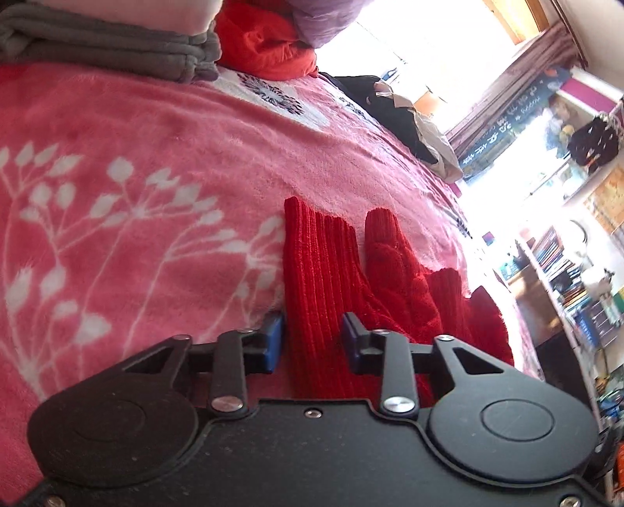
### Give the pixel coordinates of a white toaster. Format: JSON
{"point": null}

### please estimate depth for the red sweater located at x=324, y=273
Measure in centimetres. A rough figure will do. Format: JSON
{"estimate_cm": 18}

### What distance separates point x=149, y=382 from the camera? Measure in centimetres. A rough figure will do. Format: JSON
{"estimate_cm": 6}

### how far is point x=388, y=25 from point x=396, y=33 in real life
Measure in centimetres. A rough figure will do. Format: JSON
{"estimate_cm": 14}

